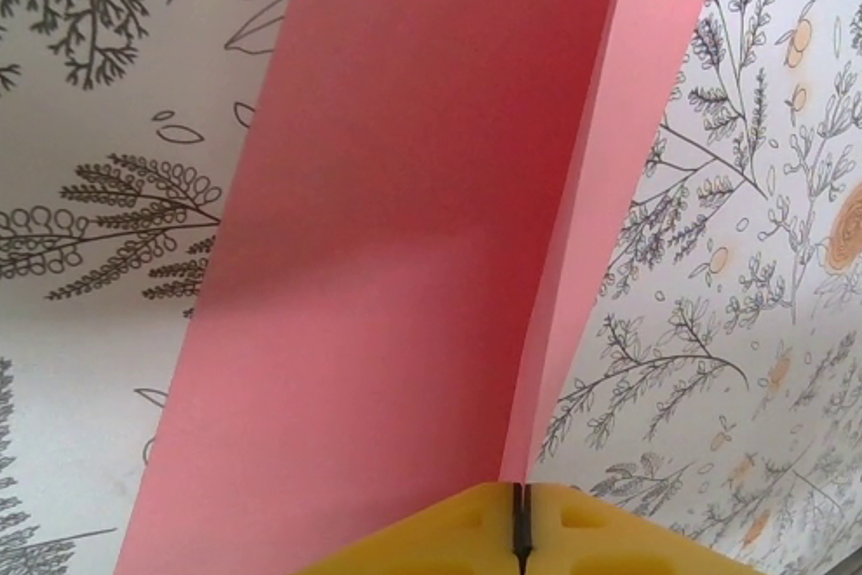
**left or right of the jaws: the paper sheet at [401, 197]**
I'd say left.

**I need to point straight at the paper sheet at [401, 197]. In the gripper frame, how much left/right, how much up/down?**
You'd move 2.2 cm left and 2.9 cm up.

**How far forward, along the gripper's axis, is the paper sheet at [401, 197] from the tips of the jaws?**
The paper sheet at [401, 197] is 4.9 cm ahead.

